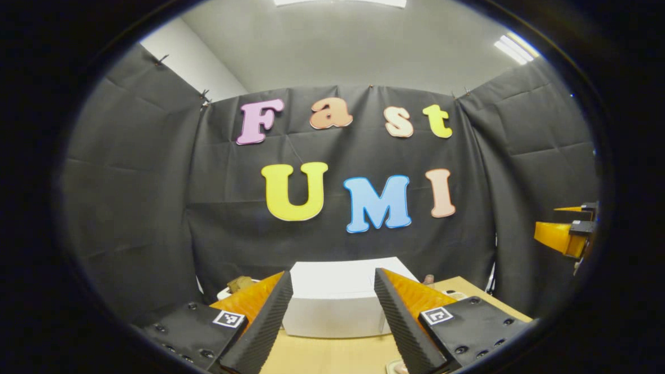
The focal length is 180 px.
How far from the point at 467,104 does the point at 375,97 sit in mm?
813

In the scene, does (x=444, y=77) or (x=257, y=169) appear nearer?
(x=257, y=169)

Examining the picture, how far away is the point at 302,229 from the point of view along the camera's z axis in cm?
89.5

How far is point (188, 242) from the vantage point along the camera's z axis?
729 millimetres

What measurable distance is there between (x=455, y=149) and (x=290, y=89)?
1.220m

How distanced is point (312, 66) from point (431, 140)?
2003 mm

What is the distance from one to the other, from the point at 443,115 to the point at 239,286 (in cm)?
164.8

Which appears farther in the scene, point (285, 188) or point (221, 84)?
point (221, 84)

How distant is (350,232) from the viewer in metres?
0.910

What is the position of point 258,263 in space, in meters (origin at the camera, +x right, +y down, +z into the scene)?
(-0.397, 0.459, 0.826)

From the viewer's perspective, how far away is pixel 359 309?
16.55 inches

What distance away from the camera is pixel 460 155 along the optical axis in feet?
3.227

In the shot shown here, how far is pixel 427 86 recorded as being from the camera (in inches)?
80.05

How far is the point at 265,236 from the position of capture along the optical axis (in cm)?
86.0

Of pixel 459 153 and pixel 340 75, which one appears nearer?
pixel 459 153

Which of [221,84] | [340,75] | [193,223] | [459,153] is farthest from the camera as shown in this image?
[340,75]

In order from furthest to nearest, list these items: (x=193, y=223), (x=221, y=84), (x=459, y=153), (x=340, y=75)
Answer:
(x=340, y=75) > (x=221, y=84) > (x=459, y=153) > (x=193, y=223)

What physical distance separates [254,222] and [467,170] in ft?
4.376

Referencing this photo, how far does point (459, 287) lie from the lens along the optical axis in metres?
0.602

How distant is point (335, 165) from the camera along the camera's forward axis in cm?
96.3

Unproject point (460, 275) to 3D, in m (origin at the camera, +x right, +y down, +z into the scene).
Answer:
(0.805, 0.615, 0.782)

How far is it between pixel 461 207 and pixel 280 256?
109.8cm

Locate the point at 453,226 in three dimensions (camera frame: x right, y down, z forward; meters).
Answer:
(0.720, 0.261, 0.879)
